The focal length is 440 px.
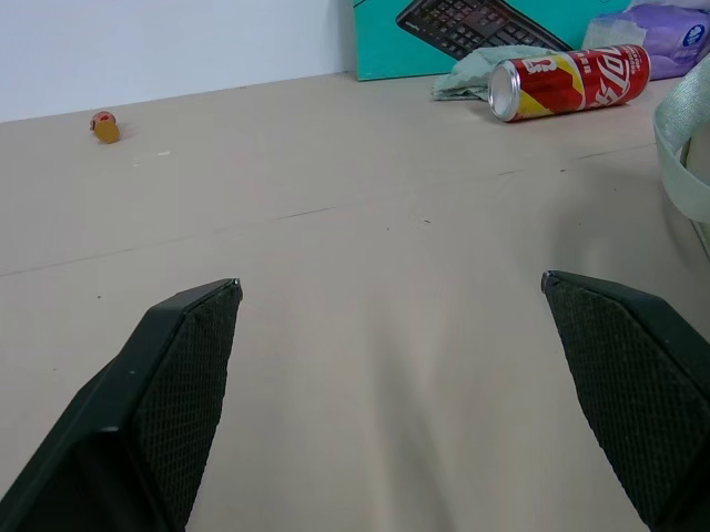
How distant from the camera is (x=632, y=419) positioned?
0.228 feet

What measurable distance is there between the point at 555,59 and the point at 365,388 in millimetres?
364

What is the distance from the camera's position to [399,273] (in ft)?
0.788

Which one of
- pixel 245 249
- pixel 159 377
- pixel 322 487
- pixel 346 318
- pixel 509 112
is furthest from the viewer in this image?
pixel 509 112

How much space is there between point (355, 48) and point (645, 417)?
0.563m

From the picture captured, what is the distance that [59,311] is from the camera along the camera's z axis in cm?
23.2

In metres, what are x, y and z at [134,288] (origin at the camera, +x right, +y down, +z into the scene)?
(-0.124, 0.013, 0.244)

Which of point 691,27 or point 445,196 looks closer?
point 445,196

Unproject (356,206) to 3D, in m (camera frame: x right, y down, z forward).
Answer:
(0.002, -0.041, 0.303)

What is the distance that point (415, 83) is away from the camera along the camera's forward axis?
538 millimetres

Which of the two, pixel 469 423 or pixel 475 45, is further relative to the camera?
pixel 475 45

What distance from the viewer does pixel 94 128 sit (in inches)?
18.02

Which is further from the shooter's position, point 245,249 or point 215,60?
point 215,60

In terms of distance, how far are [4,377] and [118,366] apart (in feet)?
0.610

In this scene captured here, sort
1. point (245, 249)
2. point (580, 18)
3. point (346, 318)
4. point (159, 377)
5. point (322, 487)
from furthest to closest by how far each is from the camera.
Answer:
point (580, 18), point (245, 249), point (346, 318), point (322, 487), point (159, 377)

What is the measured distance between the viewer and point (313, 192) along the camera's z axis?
0.324 meters

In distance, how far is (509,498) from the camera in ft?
0.458

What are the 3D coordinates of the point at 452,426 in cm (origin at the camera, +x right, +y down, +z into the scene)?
(3.7, 6.1, 16.3)

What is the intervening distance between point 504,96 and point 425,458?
35.2cm

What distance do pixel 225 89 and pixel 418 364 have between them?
52.6 cm

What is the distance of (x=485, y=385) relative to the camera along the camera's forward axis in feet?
0.582

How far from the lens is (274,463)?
0.152 m

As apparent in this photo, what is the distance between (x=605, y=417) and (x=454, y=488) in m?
0.083
